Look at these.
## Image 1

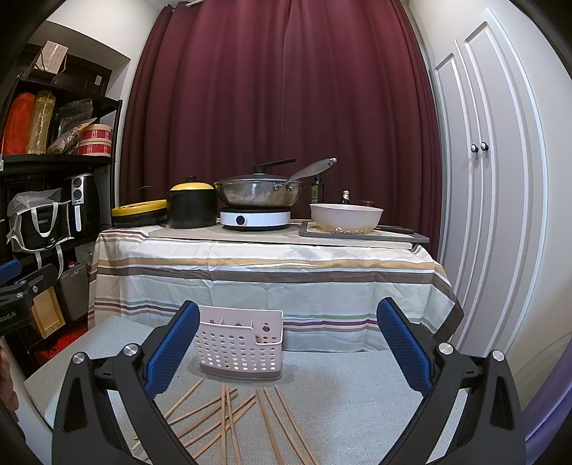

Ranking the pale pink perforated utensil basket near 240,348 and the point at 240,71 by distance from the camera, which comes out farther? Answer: The point at 240,71
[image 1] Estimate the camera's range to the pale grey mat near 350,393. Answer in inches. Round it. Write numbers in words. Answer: Fourteen inches
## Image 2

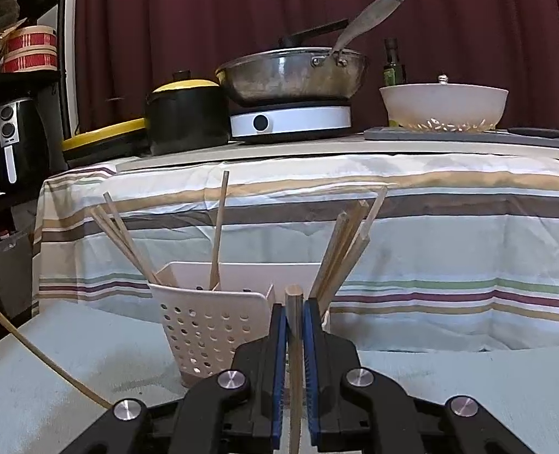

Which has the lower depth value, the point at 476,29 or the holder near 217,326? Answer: The holder near 217,326
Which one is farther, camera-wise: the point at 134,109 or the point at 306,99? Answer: The point at 134,109
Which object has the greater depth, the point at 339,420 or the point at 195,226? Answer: The point at 195,226
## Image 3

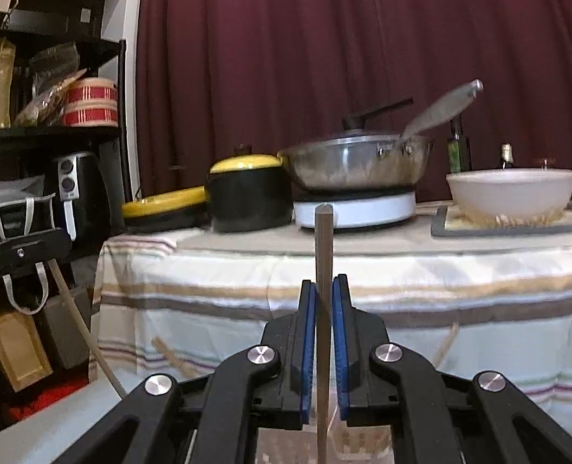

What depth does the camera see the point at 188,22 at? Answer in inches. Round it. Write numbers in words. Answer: Forty-three inches
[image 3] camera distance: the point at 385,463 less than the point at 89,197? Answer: Yes
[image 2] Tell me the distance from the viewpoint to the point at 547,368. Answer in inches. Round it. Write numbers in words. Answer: Eleven inches
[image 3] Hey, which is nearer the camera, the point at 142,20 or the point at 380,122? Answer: The point at 380,122
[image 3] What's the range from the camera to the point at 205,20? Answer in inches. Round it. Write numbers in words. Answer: Forty-three inches
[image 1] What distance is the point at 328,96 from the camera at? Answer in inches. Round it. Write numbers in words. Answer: Thirty-six inches
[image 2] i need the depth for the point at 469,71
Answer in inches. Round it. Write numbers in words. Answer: Thirty inches
